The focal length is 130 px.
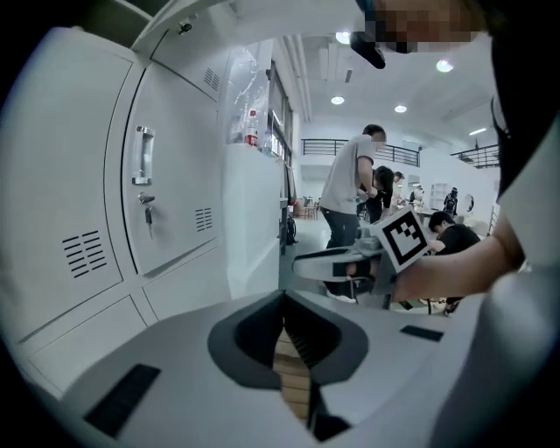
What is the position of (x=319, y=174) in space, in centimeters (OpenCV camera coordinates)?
(157.6, -196.6, 495.9)

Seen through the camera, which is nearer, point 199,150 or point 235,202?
point 199,150

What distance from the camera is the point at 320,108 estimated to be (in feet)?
13.401

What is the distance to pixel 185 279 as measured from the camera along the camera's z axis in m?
0.294

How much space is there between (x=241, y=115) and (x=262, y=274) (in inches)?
32.51

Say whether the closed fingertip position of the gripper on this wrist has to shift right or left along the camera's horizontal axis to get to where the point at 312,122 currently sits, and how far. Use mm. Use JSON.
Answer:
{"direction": "right", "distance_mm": 1288}

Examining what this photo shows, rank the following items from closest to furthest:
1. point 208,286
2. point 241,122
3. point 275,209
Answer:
point 208,286
point 241,122
point 275,209

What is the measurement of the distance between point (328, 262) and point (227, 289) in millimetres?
480

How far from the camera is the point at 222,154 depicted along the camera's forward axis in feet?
1.435

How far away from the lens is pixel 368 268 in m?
0.157

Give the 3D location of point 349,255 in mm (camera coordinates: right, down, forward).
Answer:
(99, 44, 173)

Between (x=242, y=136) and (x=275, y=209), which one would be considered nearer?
(x=242, y=136)

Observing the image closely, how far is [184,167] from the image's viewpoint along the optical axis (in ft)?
0.852

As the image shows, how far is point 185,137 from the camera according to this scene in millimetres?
245

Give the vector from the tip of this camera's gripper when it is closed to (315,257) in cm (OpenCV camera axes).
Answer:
(4.7, -0.1, 8.8)

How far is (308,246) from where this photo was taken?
7.303 feet

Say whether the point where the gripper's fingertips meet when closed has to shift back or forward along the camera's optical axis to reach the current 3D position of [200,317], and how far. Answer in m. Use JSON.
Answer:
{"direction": "back", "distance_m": 0.051}

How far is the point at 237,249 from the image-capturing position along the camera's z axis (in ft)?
1.699

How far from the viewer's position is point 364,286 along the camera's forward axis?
0.553ft

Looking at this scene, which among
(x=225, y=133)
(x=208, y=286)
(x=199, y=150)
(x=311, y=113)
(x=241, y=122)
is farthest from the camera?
(x=311, y=113)

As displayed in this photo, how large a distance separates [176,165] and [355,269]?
1.296 ft

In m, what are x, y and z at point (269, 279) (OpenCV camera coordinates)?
(-0.064, 0.350, 0.791)

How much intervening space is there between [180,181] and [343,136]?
19.486 feet

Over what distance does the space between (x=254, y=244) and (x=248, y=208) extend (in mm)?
173

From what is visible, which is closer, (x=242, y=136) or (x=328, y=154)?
(x=242, y=136)

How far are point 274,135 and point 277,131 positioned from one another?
0.241 metres

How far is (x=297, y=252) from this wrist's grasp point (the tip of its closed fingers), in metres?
1.936
